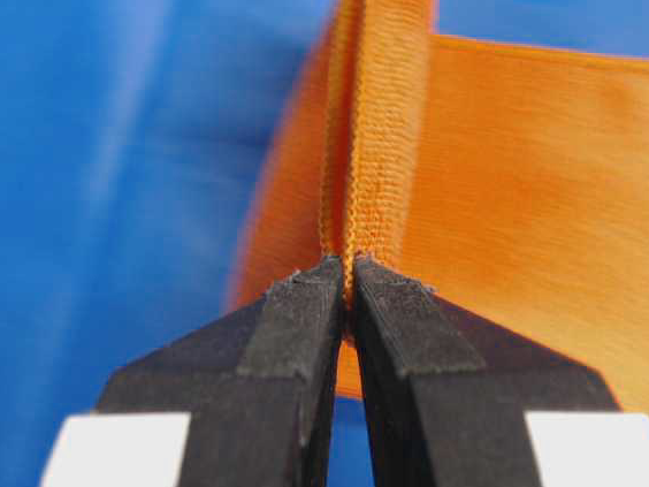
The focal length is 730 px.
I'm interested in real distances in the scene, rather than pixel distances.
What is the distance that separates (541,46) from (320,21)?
87mm

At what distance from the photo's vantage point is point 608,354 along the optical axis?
0.747 feet

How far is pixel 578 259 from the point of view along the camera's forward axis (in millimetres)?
239

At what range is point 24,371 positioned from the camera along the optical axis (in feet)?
0.825

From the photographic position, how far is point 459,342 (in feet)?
0.304

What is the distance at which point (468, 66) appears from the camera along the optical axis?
0.879ft

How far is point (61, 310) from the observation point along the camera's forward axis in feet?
0.850

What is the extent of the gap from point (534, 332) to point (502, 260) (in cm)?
2.5

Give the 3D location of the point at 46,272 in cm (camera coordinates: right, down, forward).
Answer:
(-10.1, 1.0, 26.6)

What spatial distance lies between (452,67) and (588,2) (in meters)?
0.069

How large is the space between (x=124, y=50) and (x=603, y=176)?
0.193 meters

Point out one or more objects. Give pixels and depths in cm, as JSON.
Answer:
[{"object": "towel", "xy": [536, 187], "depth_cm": 24.8}]

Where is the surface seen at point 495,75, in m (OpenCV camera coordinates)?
(0.062, -0.061, 0.266)

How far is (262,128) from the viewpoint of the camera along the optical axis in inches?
11.03

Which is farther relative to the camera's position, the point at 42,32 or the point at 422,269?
the point at 42,32

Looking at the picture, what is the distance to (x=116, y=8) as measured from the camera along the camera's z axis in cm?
31.0
